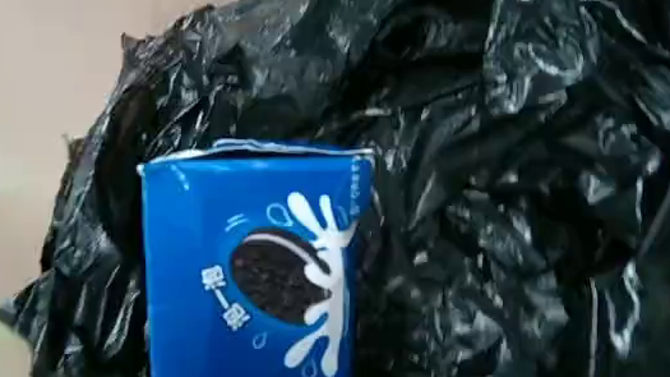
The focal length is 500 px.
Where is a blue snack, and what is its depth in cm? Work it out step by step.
Pixel: (255, 299)
Edge pixels: (149, 321), (352, 321)
Apparent size = 352 - 149 = 203 px
Real size ≈ 3.8 cm
Distance = focal length · real size / apparent size = 500 · 3.8 / 203 = 9.4 cm
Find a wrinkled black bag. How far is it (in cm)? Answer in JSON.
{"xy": [493, 146], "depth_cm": 18.8}
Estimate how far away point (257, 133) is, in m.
0.254
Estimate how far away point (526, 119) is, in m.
0.173
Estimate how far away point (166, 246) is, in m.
0.092
